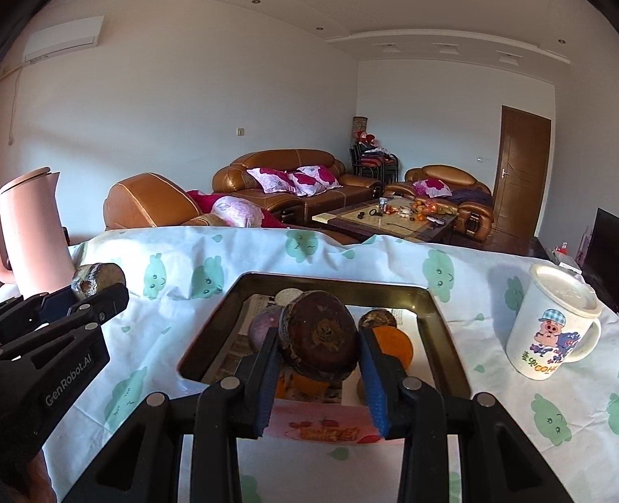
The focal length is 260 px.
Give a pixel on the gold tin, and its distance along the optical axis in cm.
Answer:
(440,336), 19.5 cm

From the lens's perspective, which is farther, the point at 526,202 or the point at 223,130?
the point at 526,202

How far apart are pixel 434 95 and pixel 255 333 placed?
15.114ft

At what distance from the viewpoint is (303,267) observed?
0.935 feet

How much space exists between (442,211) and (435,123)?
8.058 feet

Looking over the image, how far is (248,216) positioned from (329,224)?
555 millimetres

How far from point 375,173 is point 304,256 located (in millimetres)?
3886

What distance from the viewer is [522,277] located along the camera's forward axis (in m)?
0.260

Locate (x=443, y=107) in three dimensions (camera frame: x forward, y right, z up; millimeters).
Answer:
(3264, 2163, 2429)

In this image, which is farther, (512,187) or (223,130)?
(512,187)

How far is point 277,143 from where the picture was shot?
3.085 metres

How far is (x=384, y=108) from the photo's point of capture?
386.9cm

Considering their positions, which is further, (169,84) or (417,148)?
(417,148)

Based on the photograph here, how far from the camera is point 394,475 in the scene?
0.109 m

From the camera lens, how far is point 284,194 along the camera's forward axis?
229.1cm

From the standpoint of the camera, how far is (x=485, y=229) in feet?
8.624

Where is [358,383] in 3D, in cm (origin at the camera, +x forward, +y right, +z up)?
(18.6, 4.0, -10.8)

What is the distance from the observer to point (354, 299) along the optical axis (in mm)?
266
